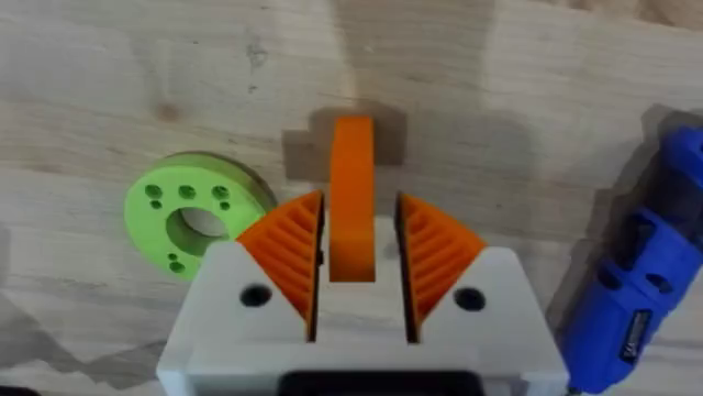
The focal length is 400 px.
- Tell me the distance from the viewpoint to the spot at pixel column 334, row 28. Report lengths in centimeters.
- ~20.1 cm
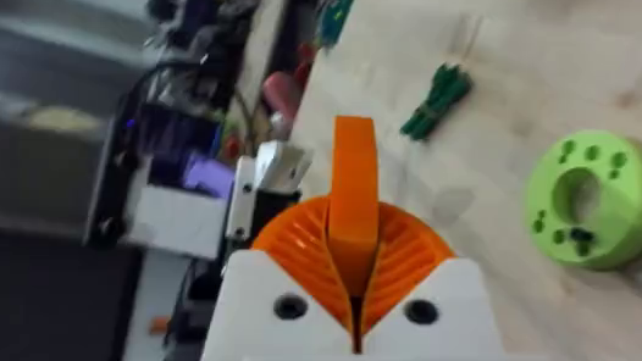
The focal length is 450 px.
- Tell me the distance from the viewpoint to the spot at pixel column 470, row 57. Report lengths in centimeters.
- ~45.3 cm
